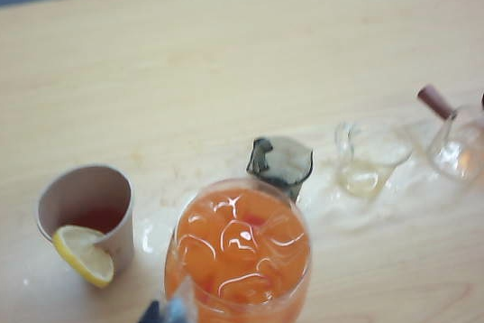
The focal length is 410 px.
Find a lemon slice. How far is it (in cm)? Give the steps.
Position in the image: (74, 241)
Edge pixels: (63, 226), (112, 275)
Size in the image = sqrt((112 - 63)^2 + (275 - 226)^2) = 69 px
Actual size: about 5.2 cm
Distance = focal length * actual size / size in the image = 410 * 5.2 / 69 = 30.9 cm
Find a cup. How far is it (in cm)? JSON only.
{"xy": [90, 196], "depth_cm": 36.8}
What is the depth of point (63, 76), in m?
0.545
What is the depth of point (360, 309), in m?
0.366
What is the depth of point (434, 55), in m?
0.576
